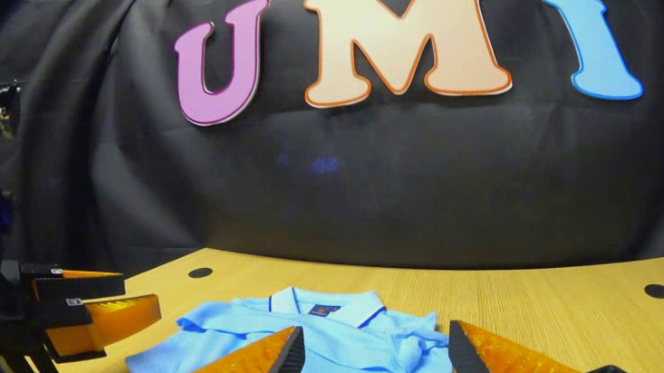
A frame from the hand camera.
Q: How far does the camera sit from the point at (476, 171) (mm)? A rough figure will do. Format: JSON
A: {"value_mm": 439}
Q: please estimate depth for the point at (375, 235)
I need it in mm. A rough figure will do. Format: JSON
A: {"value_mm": 516}
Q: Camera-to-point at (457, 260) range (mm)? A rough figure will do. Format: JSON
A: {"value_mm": 474}
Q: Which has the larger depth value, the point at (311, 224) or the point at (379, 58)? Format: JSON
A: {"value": "point at (311, 224)"}
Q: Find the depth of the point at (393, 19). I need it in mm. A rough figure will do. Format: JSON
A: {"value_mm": 447}
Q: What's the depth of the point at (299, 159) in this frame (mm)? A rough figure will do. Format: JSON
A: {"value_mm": 533}
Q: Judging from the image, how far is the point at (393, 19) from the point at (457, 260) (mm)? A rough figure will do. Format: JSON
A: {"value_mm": 522}
